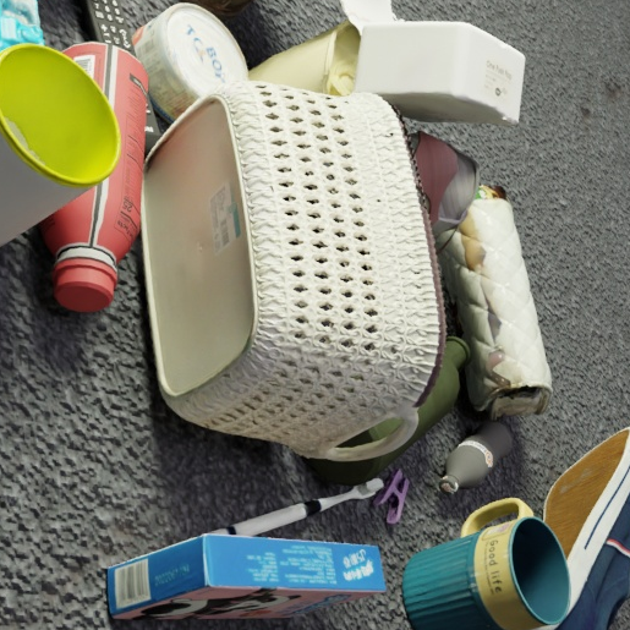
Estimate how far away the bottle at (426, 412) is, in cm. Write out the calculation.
Opposite edges: (317, 479), (468, 349)
True size parallel to the image plane ≈ 15.8 cm
Apparent size = √((468 − 317)² + (479 − 349)²) = 199 px
Focal length ≈ 1120 px
Distance from the camera = focal length × true size / apparent size = 1120 × 15.8 / 199 = 88.9 cm
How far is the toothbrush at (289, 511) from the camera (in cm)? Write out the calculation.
Opposite edges: (219, 534), (382, 480)
True size parallel to the image plane ≈ 12.2 cm
Apparent size = √((382 − 219)² + (534 − 480)²) = 172 px
Distance from the camera = focal length × true size / apparent size = 1120 × 12.2 / 172 = 79.4 cm
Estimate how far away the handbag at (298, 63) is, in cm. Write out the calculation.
Opposite edges: (251, 79), (357, 29)
True size parallel to the image plane ≈ 9.2 cm
Apparent size = √((357 − 251)² + (79 − 29)²) = 117 px
Distance from the camera = focal length × true size / apparent size = 1120 × 9.2 / 117 = 88.1 cm
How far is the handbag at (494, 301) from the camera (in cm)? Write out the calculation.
Opposite edges: (480, 185), (530, 414)
True size parallel to the image plane ≈ 21.2 cm
Apparent size = √((530 − 480)² + (414 − 185)²) = 234 px
Distance from the camera = focal length × true size / apparent size = 1120 × 21.2 / 234 = 101.5 cm
